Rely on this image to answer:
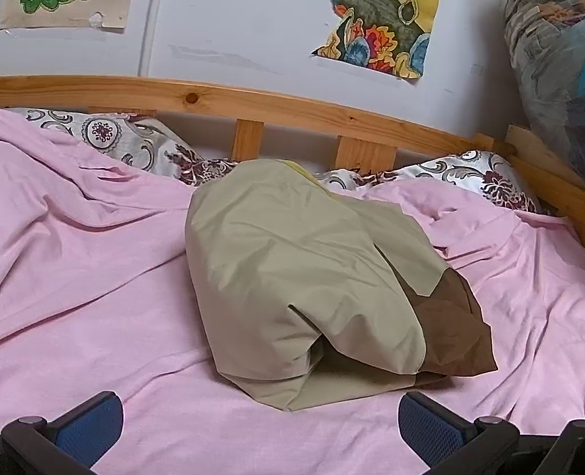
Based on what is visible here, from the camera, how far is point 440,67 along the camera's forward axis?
2.753ft

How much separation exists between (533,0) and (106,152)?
83.0 cm

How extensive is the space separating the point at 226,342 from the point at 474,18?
890 mm

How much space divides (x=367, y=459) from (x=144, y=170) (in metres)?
0.536

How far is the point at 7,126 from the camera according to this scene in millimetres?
440

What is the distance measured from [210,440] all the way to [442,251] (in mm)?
444

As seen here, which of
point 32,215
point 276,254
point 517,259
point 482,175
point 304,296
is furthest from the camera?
point 482,175

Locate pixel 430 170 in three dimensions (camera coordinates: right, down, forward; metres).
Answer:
(0.257, -0.129, 0.751)

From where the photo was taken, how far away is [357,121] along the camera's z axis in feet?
2.559

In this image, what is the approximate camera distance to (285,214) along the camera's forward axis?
402 millimetres

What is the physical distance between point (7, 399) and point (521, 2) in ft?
3.295

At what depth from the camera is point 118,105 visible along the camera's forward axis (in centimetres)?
67.1

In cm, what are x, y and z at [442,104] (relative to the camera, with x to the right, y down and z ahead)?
(33.6, -30.3, 87.2)

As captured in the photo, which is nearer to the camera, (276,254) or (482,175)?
(276,254)

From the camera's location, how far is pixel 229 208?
0.397 metres

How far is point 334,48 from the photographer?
0.786 meters

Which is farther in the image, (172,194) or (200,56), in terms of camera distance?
(200,56)

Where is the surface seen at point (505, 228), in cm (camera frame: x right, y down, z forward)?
(33.2, -2.1, 60.2)

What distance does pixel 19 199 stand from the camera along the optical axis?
1.265 ft

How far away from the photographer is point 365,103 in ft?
2.762

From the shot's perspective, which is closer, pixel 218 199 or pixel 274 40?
pixel 218 199

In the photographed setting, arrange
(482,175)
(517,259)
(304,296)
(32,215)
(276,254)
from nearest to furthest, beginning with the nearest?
(304,296), (276,254), (32,215), (517,259), (482,175)

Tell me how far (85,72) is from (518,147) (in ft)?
2.987
